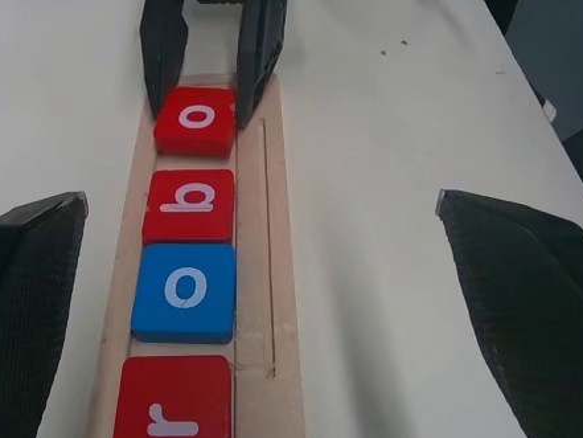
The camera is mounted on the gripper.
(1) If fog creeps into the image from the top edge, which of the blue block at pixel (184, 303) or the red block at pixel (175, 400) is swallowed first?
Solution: the blue block
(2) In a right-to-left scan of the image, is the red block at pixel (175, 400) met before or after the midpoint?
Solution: after
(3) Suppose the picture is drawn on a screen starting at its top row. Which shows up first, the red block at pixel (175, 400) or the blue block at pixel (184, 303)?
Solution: the blue block
